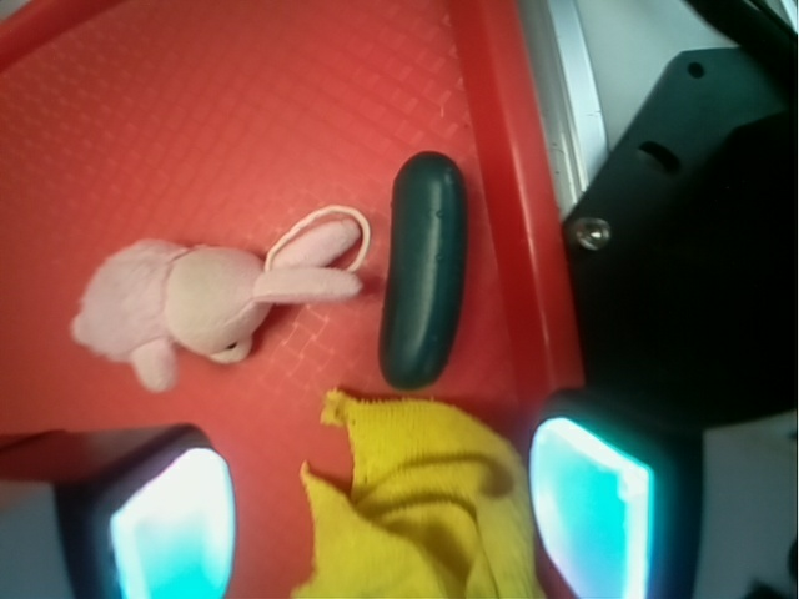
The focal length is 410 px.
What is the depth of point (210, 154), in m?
0.156
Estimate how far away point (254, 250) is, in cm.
15.5
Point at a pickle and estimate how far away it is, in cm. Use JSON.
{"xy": [421, 286], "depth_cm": 12.2}
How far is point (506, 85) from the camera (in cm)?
12.0
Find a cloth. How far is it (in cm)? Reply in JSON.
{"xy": [423, 498], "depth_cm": 13.3}
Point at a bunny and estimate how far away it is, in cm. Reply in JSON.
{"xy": [186, 307], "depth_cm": 12.5}
